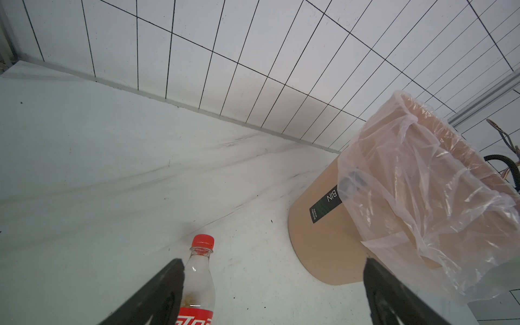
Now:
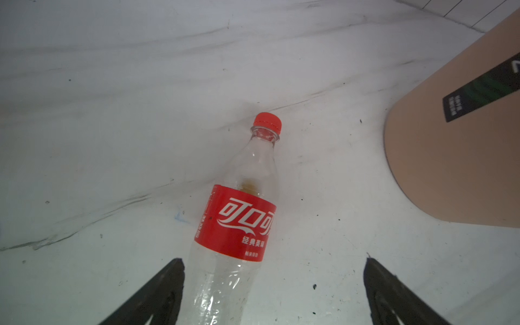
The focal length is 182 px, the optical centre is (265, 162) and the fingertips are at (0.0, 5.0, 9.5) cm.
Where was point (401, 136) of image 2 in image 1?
[297, 230]
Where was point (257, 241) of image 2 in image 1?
out of view
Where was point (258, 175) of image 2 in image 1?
[197, 288]
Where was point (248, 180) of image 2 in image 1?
[189, 295]
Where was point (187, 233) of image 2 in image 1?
out of view
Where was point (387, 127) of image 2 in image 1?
[290, 222]
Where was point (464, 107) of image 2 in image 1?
[317, 215]
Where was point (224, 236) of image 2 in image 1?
out of view
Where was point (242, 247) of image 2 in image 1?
out of view
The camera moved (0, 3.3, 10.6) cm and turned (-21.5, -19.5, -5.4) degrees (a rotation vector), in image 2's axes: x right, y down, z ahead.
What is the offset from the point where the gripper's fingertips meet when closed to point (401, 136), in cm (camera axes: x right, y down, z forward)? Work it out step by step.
Same point in image 1: (297, 230)
Lens distortion: small
Without the rotation = (297, 230) rotated by (21.5, 19.5, 5.4) degrees = (359, 168)
Shift in x = 359 − 401 = -42 px
Pixels from centre = 359 − 265 = 94 px
Depth = (focal length × move right − pixels from centre × move ahead) / shift = (182 × 0 − 94 × 10.6) / (-42) = (0 − 996.4) / (-42) = -996.4 / (-42) = 23.7 cm
Right of the camera ≈ 17.7 cm
Down from the camera ≈ -3.1 cm
Offset = (right, down, depth) − fingertips = (17.7, -3.1, 23.7) − (0.0, 5.0, 9.5) = (17.7, -8.1, 14.2) cm
Between the fingers? no
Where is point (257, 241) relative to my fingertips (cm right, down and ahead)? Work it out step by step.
Same point in image 1: out of view, so can't triangulate
Depth by eye ≈ 15.0 cm
Right of the camera ≈ -0.7 cm
Down from the camera ≈ 6.1 cm
Offset = (right, down, depth) − fingertips = (-0.7, 6.1, 15.0) − (0.0, 5.0, 9.5) = (-0.7, 1.1, 5.5) cm
Between the fingers? no
